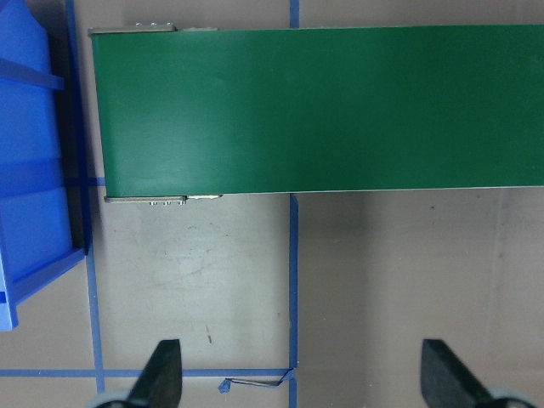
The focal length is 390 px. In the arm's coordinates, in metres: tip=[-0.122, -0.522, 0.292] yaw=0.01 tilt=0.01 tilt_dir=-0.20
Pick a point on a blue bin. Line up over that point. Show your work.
Blue bin: at (38, 252)
Where the gripper would land: (284, 225)
Gap right in the image ≈ -0.245 m
Gap up in the image ≈ -0.010 m
Image right, in the arm's axes = (cos(yaw), sin(yaw)) = (cos(0.01), sin(0.01)) = (1.000, 0.010)
Image up, in the arm's axes = (-sin(yaw), cos(yaw)) = (-0.010, 1.000)
Move = gap right · image right + gap up · image up = -0.245 · (1.000, 0.010) + (-0.010) · (-0.010, 1.000) = (-0.245, -0.012) m
Target = tip + move = (-0.122, -0.522) + (-0.245, -0.012) = (-0.367, -0.534) m
Length of the move = √((-0.245)² + (-0.012)²) = 0.245 m
Lined up before the move (within 0.02 m)? 0.245 ≥ 0.02, so no
